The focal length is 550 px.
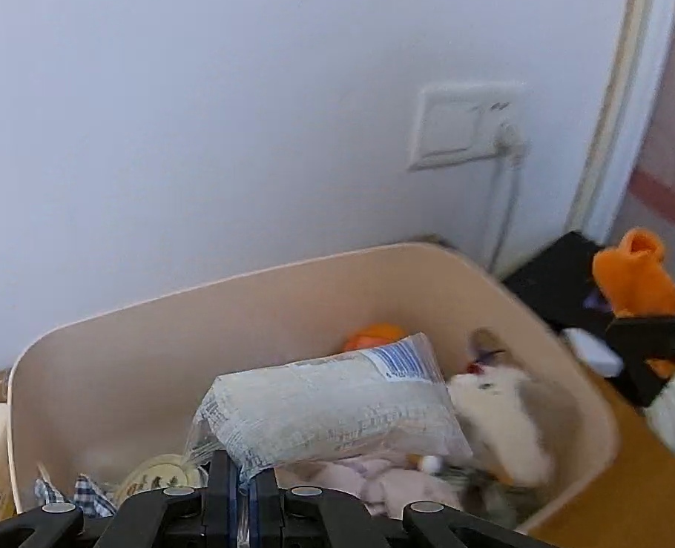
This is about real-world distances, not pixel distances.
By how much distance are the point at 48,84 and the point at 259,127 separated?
175mm

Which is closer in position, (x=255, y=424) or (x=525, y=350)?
(x=255, y=424)

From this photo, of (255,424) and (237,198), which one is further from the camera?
(237,198)

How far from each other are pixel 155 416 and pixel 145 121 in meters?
0.208

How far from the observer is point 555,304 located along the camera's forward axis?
2.230 feet

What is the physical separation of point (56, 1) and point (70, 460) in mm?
296

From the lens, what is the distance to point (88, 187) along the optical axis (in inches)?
14.33

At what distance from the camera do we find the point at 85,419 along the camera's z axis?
31.7 cm

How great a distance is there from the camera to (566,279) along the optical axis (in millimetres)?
732

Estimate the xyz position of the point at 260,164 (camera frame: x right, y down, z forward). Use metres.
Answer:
(-0.062, -0.092, 0.455)

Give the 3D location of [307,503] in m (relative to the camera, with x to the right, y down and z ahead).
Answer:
(-0.005, 0.043, 0.098)

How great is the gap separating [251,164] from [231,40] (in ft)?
0.358

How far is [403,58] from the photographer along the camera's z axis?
19.10 inches

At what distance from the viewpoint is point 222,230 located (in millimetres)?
462

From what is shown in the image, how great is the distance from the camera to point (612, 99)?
736mm

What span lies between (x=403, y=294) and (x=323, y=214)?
0.509ft

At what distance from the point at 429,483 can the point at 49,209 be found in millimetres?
311

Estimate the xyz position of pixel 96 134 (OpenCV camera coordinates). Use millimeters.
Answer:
(-162, -100, 346)

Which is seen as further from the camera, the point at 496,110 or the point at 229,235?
the point at 496,110

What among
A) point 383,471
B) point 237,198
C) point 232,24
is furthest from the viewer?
point 237,198

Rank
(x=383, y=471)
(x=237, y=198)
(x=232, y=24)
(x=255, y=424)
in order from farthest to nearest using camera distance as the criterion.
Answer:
1. (x=237, y=198)
2. (x=232, y=24)
3. (x=383, y=471)
4. (x=255, y=424)

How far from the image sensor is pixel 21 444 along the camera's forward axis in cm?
22.9

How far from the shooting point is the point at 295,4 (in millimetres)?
392
